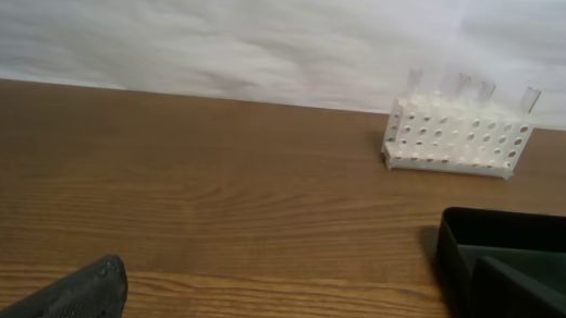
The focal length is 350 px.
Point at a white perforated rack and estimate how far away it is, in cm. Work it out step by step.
Position in the image: (453, 134)
Opposite edges: (390, 118), (531, 130)
Apparent size = sqrt((531 - 390)^2 + (130 - 118)^2) = 142 px
Physical size ≈ 18.5 cm
Distance = focal length * physical size / apparent size = 350 * 18.5 / 142 = 45.6 cm
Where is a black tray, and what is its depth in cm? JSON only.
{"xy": [548, 273], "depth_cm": 34.6}
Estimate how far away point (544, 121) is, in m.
0.668
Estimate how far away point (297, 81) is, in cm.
61.9
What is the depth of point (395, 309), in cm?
29.3
